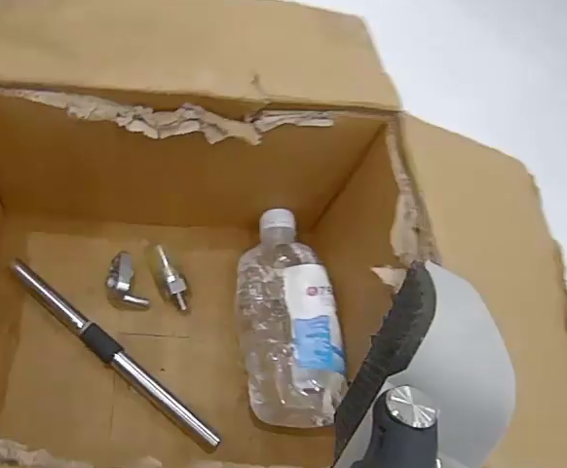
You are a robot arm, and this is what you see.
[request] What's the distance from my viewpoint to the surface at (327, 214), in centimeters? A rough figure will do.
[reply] 42 centimeters or so.
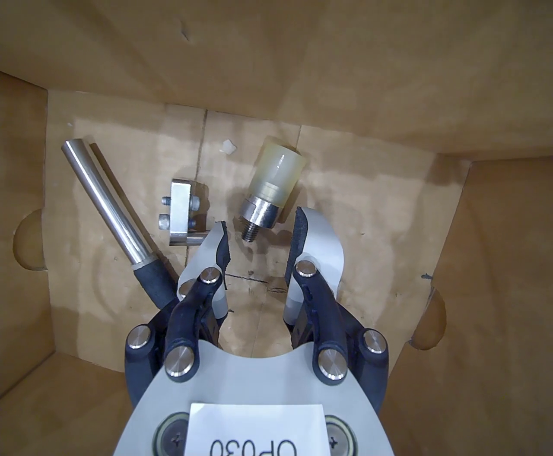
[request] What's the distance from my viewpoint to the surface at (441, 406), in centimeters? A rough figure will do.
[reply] 11 centimeters or so.
